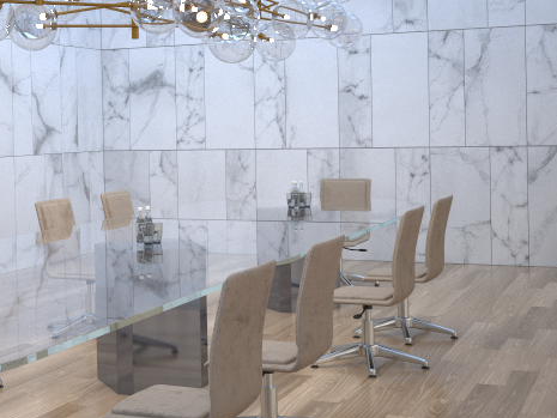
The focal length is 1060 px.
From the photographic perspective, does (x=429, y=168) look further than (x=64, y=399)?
Yes

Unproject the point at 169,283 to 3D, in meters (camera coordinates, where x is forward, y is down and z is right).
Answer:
(4.69, 0.33, -0.48)

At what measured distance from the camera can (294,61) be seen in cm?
1210

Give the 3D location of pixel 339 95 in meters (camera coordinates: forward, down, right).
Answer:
(11.96, -1.28, 0.68)

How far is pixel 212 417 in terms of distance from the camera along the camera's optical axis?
12.7ft

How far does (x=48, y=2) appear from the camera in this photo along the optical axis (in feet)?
17.0

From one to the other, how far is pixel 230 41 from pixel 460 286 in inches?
196

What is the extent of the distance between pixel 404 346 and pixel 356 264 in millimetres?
4317

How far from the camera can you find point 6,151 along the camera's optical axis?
10976 millimetres

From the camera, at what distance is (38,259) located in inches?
220

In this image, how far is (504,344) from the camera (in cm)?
750

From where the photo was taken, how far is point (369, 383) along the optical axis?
6375 mm

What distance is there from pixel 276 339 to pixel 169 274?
9.23ft

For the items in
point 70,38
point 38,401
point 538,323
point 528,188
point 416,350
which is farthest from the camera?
point 70,38

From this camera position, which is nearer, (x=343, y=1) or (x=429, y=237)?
(x=429, y=237)

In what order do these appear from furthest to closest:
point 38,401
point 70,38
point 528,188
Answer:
1. point 70,38
2. point 528,188
3. point 38,401

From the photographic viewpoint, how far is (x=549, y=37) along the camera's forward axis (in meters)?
11.2

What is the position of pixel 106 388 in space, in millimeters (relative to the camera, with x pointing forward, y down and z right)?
(6229, 1053, -1012)

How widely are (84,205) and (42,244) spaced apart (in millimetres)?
6365

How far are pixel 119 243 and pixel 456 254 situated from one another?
20.0 feet

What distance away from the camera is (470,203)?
456 inches

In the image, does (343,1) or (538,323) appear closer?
(538,323)

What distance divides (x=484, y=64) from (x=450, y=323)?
407cm
